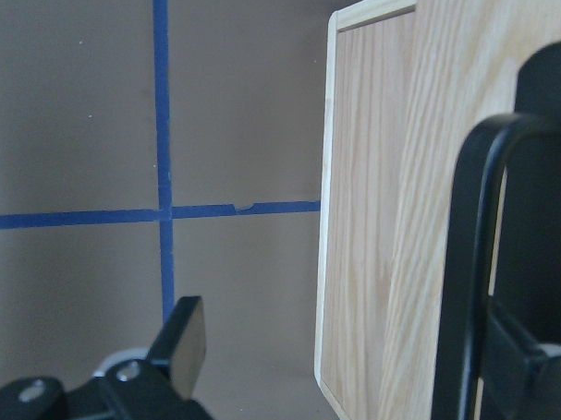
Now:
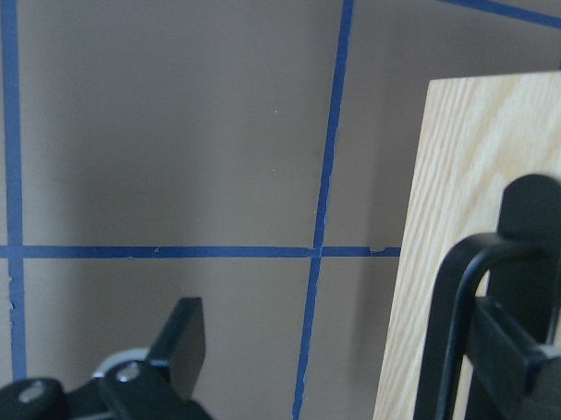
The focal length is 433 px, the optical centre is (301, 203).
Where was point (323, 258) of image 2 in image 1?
[174, 221]
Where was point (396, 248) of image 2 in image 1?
[270, 202]
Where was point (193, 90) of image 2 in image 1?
out of view
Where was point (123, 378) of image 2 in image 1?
on the gripper
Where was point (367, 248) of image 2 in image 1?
[230, 206]
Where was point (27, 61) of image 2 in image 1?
out of view
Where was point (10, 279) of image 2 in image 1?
out of view
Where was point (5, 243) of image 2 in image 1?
out of view
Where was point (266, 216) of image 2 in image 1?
[90, 174]
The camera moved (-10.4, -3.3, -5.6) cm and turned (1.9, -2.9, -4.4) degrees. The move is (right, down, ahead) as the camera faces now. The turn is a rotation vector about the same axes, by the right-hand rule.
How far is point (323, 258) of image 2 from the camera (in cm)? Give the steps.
In image 1: (174, 221)
Lens distortion: small
With the camera's turn undone = (174, 221) rotated by (-1.9, 2.9, 4.4) degrees = (196, 226)
Parallax in x = 196 − 323 = -127 px
Pixels from centre = 196 − 301 = -105 px
Depth = (focal length × move right − pixels from centre × move ahead) ÷ parallax = (433 × (-10.4) − (-105) × (-5.6)) ÷ (-127) = (-4503.2 − 588) ÷ (-127) = -5091.2 ÷ (-127) = 40.1 cm
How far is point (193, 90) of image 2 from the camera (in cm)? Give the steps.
In image 1: out of view, so can't triangulate
Depth by eye ≈ 33.3 cm
